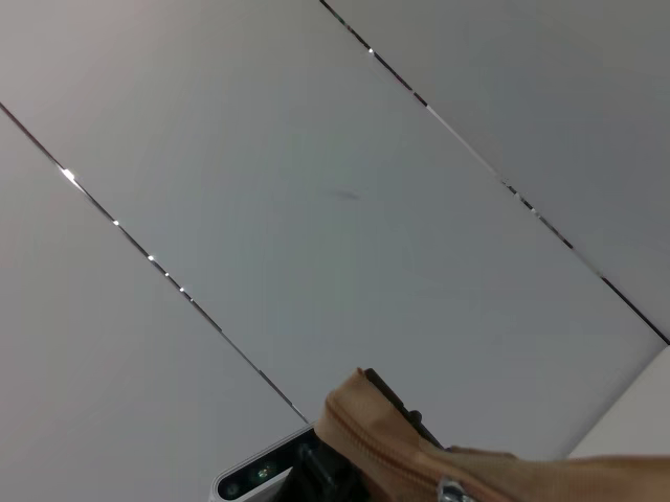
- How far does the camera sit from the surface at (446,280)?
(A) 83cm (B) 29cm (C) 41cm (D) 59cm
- A
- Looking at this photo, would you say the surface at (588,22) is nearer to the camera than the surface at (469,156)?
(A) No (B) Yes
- B
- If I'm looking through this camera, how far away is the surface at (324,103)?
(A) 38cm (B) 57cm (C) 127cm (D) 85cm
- D
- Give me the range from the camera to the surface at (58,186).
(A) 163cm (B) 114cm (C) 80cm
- C
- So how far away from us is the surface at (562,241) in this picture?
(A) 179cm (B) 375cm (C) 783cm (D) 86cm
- D
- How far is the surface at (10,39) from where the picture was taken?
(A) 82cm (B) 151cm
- A
